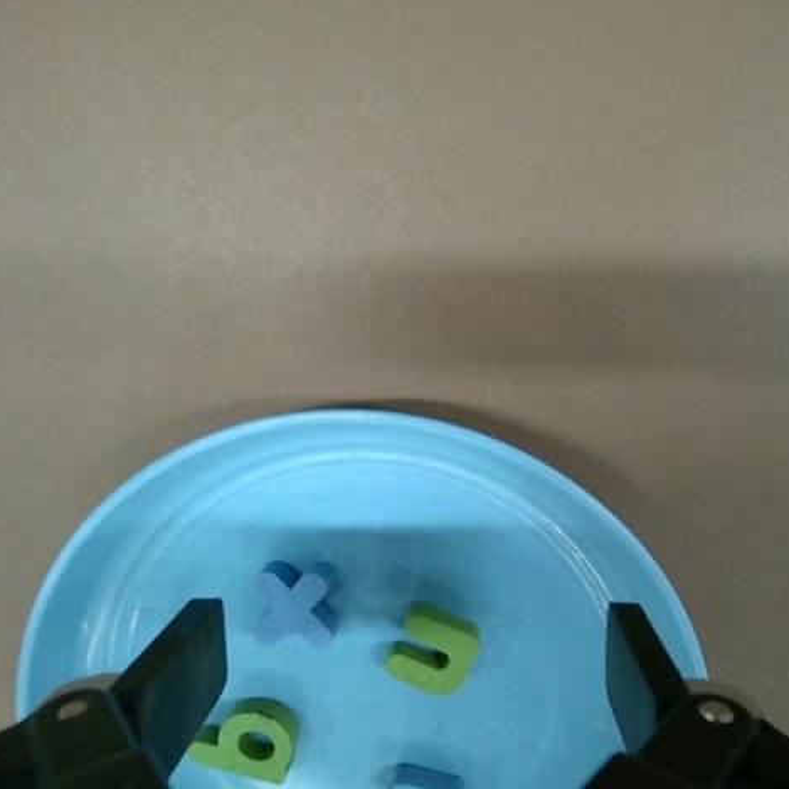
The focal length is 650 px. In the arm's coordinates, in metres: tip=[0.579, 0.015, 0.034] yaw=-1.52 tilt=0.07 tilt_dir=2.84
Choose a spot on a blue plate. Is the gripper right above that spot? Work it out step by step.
Blue plate: pixel (423, 510)
Going straight down, the gripper lands at: (425, 578)
Gap right in the image: about 0.000 m
Gap up in the image: about 0.023 m
Image right, in the arm's axes = (cos(yaw), sin(yaw)) = (cos(-1.52), sin(-1.52)) = (0.051, -0.999)
Image up, in the arm's axes = (-sin(yaw), cos(yaw)) = (0.999, 0.051)
Move = gap right * image right + gap up * image up = 0.000 * (0.051, -0.999) + 0.023 * (0.999, 0.051) = (0.023, 0.001) m
Target = tip + move = (0.579, 0.015) + (0.023, 0.001) = (0.602, 0.016) m
Distance to move = sqrt(0.023^2 + 0.001^2) = 0.023 m
Lined up (within 0.02 m)? 0.023 >= 0.02, so no
